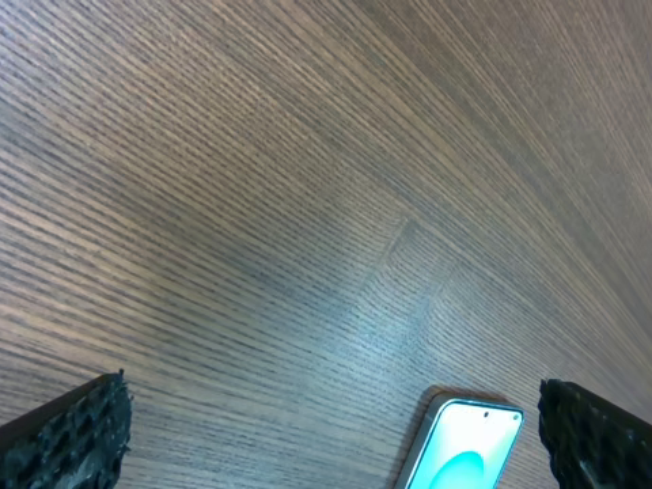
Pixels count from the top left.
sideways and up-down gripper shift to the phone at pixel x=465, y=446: right by 6.2 centimeters / down by 11.4 centimeters
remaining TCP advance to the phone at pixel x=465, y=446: 8.2 centimeters
